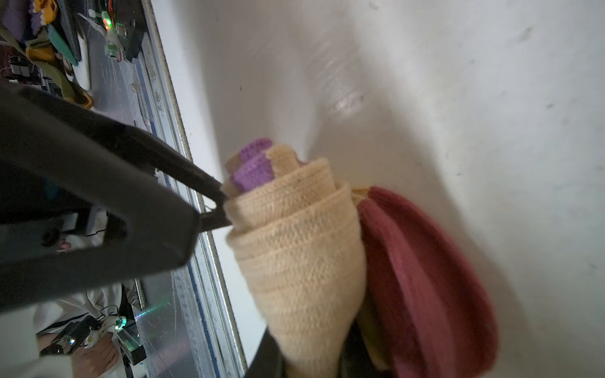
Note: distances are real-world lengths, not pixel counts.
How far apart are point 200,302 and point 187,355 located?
126mm

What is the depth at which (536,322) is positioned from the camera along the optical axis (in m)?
0.063

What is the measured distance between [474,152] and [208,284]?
0.243m

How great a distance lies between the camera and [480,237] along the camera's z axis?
0.222 feet

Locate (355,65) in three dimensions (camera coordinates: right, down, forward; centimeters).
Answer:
(1.8, -4.4, 8.5)

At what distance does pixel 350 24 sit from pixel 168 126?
0.718ft

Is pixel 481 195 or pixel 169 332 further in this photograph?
pixel 169 332

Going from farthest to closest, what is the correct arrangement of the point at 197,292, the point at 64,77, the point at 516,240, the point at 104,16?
the point at 64,77, the point at 104,16, the point at 197,292, the point at 516,240

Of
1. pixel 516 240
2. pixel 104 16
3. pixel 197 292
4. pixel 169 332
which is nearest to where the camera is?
pixel 516 240

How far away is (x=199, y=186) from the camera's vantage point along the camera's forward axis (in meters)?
0.124

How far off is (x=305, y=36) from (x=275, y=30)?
0.022 m

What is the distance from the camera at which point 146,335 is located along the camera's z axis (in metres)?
0.483

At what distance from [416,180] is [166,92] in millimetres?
249

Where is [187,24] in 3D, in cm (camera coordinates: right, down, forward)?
(-10.1, -12.2, 17.3)

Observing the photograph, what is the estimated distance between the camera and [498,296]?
0.068 metres

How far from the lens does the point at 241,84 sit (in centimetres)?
13.6

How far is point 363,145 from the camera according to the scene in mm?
88

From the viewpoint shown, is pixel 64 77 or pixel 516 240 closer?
pixel 516 240

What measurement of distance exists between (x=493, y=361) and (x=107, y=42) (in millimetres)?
435

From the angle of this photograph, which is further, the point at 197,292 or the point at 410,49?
the point at 197,292

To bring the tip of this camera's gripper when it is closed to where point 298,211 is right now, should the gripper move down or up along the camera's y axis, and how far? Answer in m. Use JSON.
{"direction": "up", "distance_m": 0.044}

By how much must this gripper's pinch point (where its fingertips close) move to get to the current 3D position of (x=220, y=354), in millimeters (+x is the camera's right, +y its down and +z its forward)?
(-95, 119, 131)

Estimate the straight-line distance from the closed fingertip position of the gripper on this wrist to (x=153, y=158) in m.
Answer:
0.113

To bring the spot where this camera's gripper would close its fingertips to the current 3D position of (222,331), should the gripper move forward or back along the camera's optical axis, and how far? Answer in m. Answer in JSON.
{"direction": "forward", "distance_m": 0.117}

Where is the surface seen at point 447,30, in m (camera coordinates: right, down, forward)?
(0.042, -0.044, 0.064)

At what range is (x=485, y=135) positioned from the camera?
62 millimetres

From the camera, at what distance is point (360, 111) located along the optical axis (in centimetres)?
8.6
